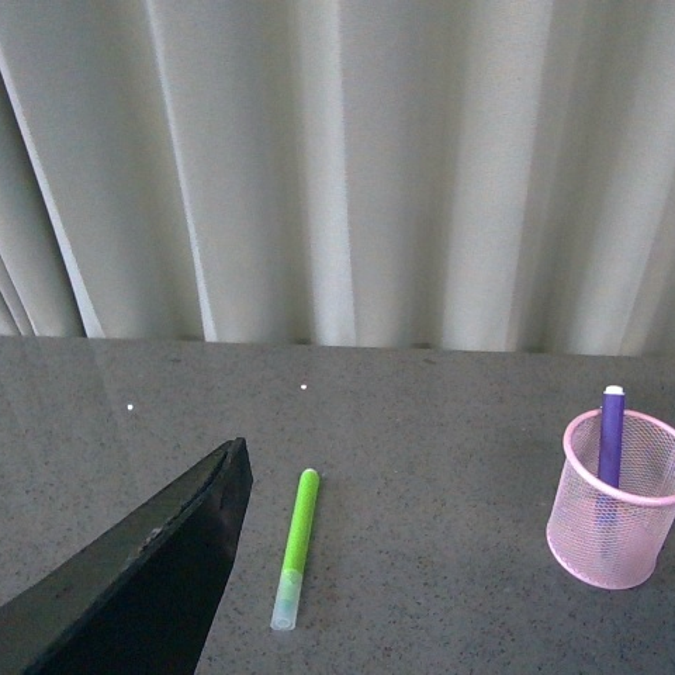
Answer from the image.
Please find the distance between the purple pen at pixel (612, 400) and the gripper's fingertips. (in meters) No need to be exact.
approximately 0.32m
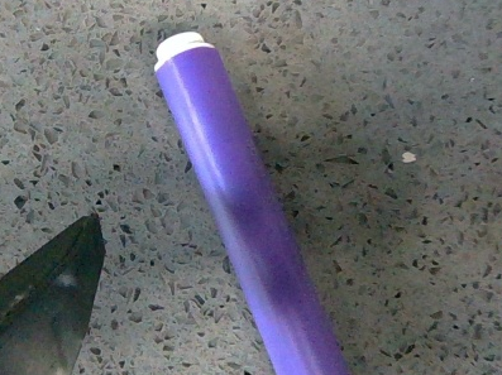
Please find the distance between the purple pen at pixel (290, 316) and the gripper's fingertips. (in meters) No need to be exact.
approximately 0.02m
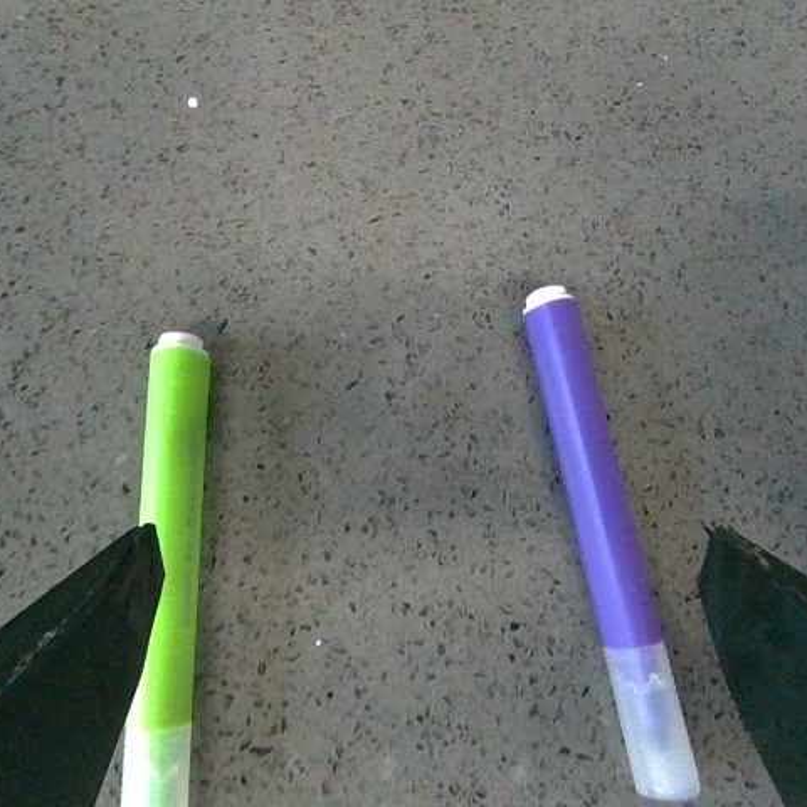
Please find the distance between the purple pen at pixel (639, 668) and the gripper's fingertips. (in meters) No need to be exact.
approximately 0.09m
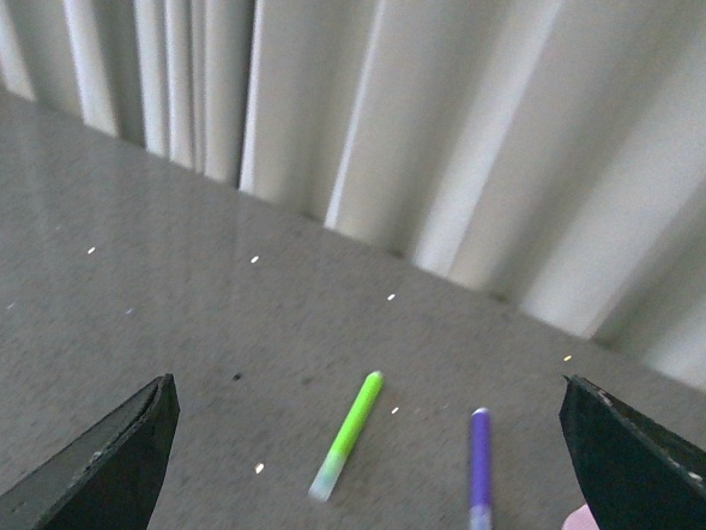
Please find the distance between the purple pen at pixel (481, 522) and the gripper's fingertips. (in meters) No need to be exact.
approximately 0.32m
